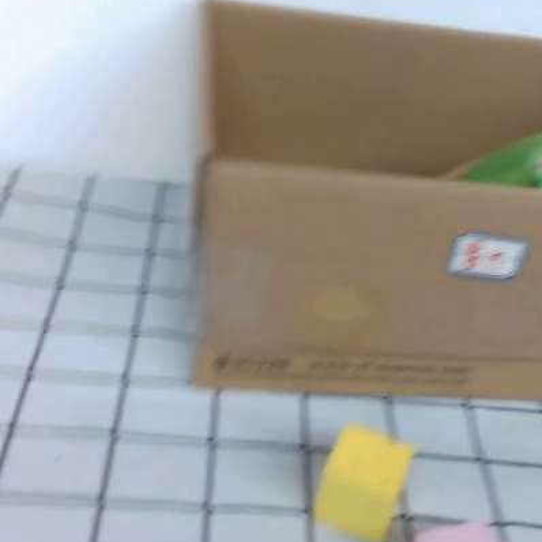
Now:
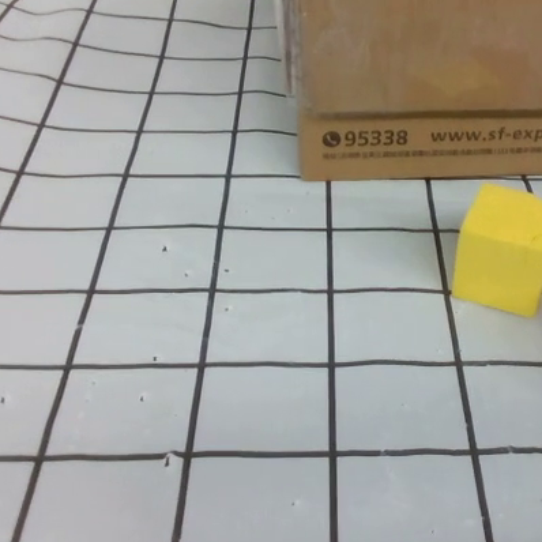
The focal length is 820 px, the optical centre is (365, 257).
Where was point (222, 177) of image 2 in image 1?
[119, 378]
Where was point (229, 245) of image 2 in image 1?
[120, 456]
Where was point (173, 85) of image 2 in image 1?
[81, 279]
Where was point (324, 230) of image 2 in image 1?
[209, 440]
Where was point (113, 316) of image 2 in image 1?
[8, 526]
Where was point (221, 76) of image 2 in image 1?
[126, 272]
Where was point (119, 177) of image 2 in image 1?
[23, 375]
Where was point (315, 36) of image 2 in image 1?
[218, 286]
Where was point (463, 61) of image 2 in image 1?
[341, 312]
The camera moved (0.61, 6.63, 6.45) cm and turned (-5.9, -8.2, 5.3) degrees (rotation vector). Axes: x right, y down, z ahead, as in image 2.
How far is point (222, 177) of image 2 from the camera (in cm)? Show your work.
Same point in image 1: (119, 378)
Lens distortion: small
Without the rotation = (119, 378) rotated by (5.9, 8.2, -5.3) degrees = (252, 306)
Parallax in y = 306 - 177 = 129 px
Pixels from centre = 306 - 257 = 49 px
Depth = (focal length * move down - pixels from centre * move ahead) / parallax = (820 * 6.63 - 49 * 6.45) / 129 = (5436.6 - 316.05) / 129 = 5120.55 / 129 = 39.7 cm
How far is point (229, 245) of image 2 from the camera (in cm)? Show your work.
Same point in image 1: (120, 456)
Lens distortion: small
Without the rotation = (120, 456) rotated by (5.9, 8.2, -5.3) degrees = (261, 379)
Parallax in y = 379 - 245 = 134 px
Pixels from centre = 379 - 257 = 122 px
Depth = (focal length * move down - pixels from centre * move ahead) / parallax = (820 * 6.63 - 122 * 6.45) / 134 = (5436.6 - 786.9) / 134 = 4649.7 / 134 = 34.7 cm
